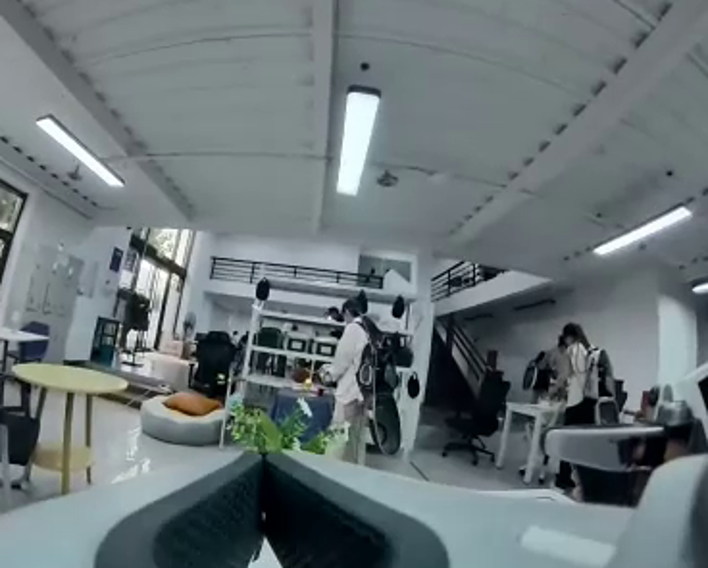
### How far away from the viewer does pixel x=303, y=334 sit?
332.0 centimetres

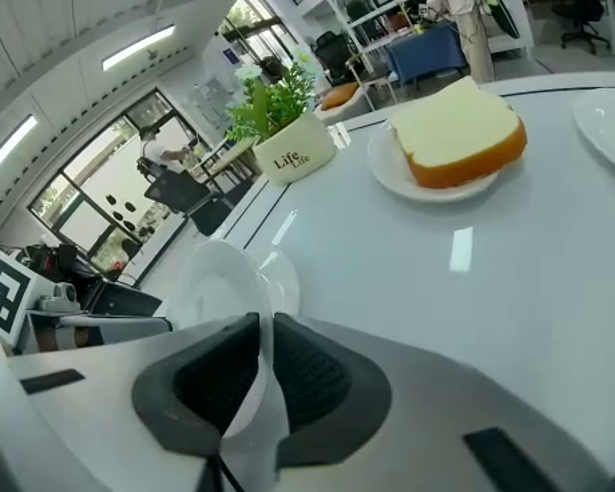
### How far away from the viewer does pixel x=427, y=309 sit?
11.8 centimetres

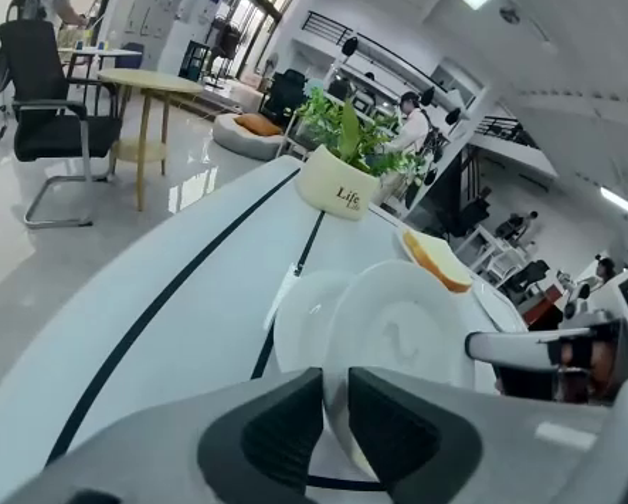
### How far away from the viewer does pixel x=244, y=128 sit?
229.3 centimetres

